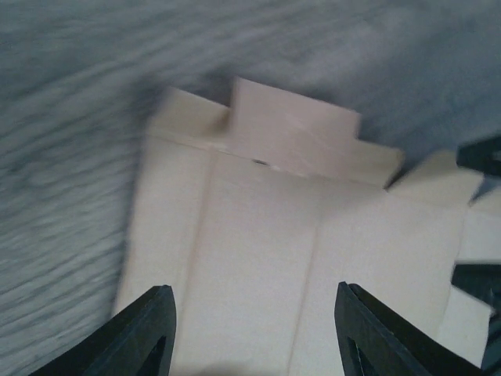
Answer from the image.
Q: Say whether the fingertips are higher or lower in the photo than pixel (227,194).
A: In the photo, the fingertips appear lower than pixel (227,194).
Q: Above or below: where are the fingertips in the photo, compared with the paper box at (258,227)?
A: In the photo, the fingertips are below the paper box at (258,227).
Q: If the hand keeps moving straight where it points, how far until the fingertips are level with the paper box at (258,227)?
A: Looks like 12.7 cm.
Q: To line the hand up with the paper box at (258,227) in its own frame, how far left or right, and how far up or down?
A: Shift 0.3 cm right and 5.1 cm down.
